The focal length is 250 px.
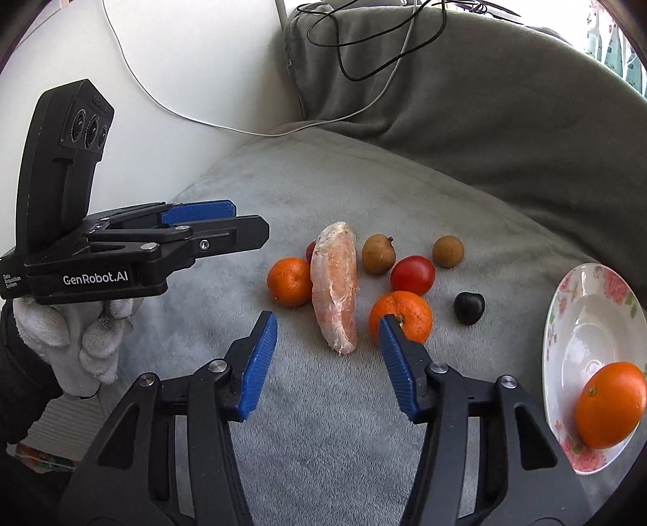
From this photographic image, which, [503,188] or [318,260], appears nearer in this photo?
[318,260]

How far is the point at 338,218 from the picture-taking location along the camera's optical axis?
9.36 inches

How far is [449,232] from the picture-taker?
0.675ft

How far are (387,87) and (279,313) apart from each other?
0.293m

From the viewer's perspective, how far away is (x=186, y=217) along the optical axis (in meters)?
0.165

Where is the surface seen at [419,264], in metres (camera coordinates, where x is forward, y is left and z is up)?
(0.165, -0.066, -0.006)

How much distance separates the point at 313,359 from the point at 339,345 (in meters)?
0.025

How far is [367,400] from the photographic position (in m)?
0.139

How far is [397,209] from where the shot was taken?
0.758ft

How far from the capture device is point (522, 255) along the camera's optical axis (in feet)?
0.572

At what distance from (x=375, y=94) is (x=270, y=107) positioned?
0.183 m

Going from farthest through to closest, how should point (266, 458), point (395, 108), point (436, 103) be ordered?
point (395, 108)
point (436, 103)
point (266, 458)

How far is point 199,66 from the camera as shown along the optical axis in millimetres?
243

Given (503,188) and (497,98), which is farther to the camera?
(503,188)

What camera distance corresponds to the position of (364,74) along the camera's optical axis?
265mm

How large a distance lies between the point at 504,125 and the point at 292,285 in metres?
0.265

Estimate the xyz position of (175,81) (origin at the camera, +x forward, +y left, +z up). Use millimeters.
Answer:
(233, 204, 238)
